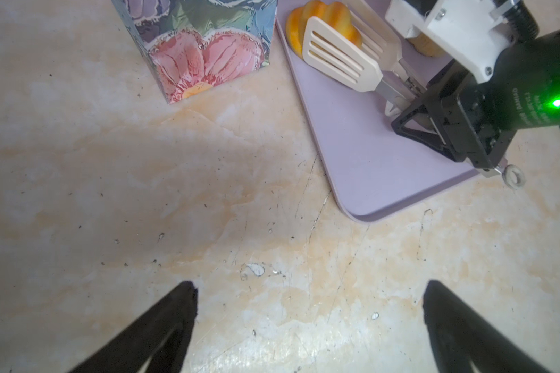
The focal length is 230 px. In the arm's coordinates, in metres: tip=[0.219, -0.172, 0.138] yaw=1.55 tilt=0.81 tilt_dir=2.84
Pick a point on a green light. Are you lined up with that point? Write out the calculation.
Green light: at (557, 102)
Where the gripper would land if it went straight down: (267, 266)
Offset right in the picture ≈ 0.155 m
Offset up in the picture ≈ 0.095 m
Picture right, in the arm's axes = (cos(yaw), sin(yaw)) = (cos(1.55), sin(1.55)) = (0.021, 1.000)
Picture up, in the arm's axes = (-sin(yaw), cos(yaw)) = (-1.000, 0.021)
Move = offset right * picture right + offset up * picture up = 0.155 * (0.021, 1.000) + 0.095 * (-1.000, 0.021) = (-0.092, 0.157) m
New position = tip + move = (0.219, -0.172) + (-0.092, 0.157) = (0.127, -0.015) m
Length of the move = sqrt((-0.092)^2 + 0.157^2) = 0.182 m
Lined up (within 0.02 m)? 0.182 >= 0.02, so no
